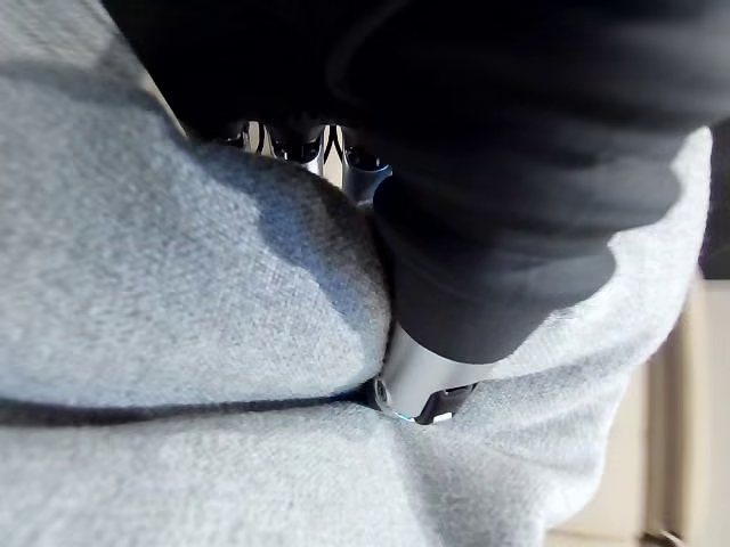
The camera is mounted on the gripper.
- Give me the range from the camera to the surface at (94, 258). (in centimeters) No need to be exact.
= 6
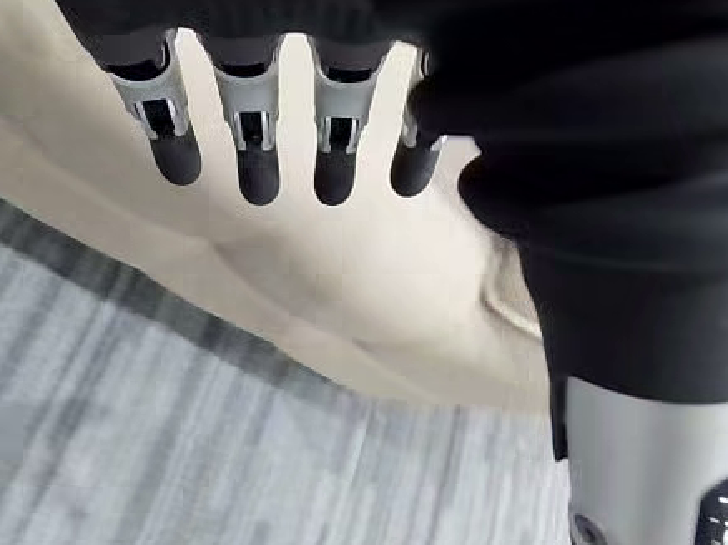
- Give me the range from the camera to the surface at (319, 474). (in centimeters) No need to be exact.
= 82
